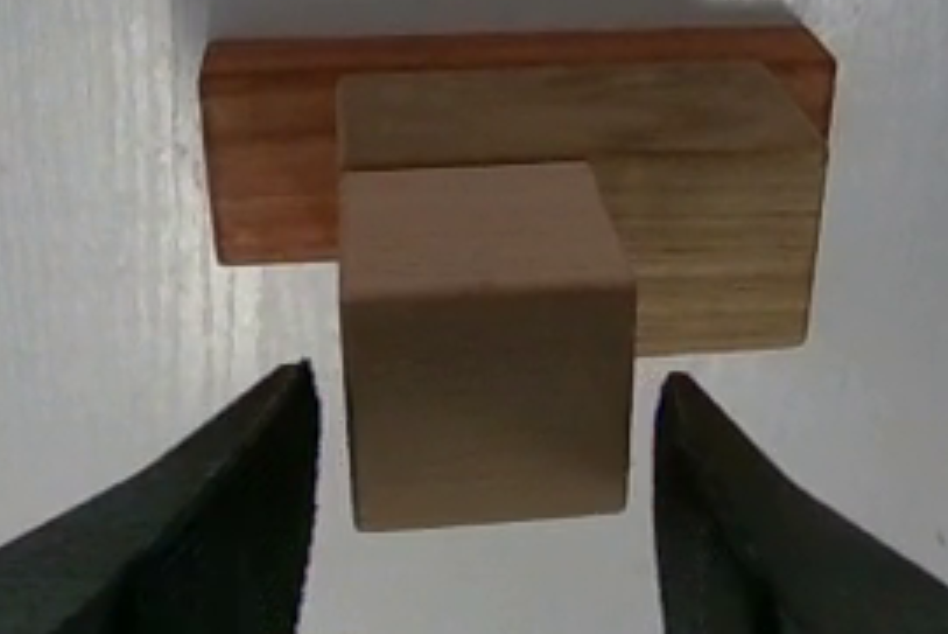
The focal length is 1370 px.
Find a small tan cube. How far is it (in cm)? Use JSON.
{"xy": [487, 309], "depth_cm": 13.4}
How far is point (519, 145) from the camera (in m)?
0.165
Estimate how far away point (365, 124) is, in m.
0.170
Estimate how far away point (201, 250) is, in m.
0.211
